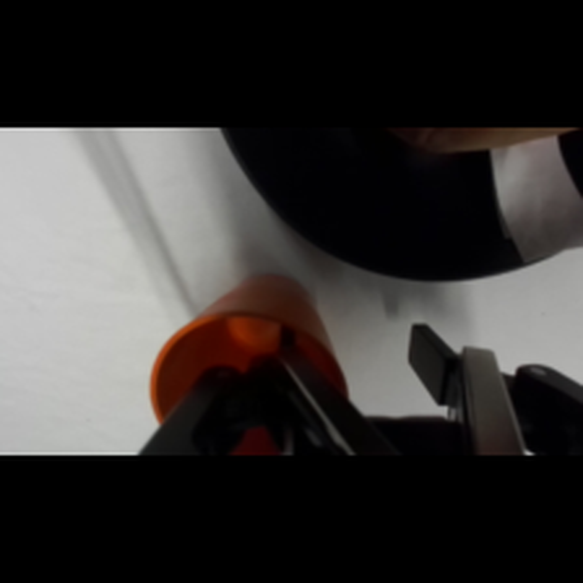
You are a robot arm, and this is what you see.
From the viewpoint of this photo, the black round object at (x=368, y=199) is 151 mm away.
